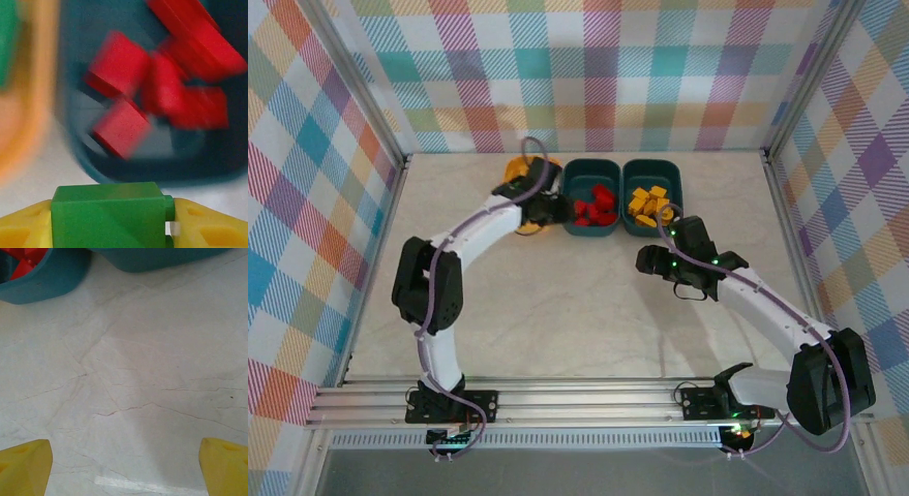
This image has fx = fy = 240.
> The spot at 165,61 or the green brick at 106,224, which one's closer?
The green brick at 106,224
> Where along the depth axis is the orange tub at 41,127, counting from the camera?
5.2 inches
> From where this photo was taken, how far away is the spot at 63,188?
3.5 inches
> Which one is more in the foreground, the spot at 241,90 or the spot at 222,175?
The spot at 222,175
> What's the camera's distance to the spot at 204,162?
8.8 inches
> Out of the spot at 204,77 and the spot at 46,42, which one is the farther away?
The spot at 204,77
> How far from the spot at 204,162 is the green brick at 106,224?
6.5 inches
> Give an estimate of the distance between the orange tub at 41,127 and the spot at 46,42.
1.9 inches
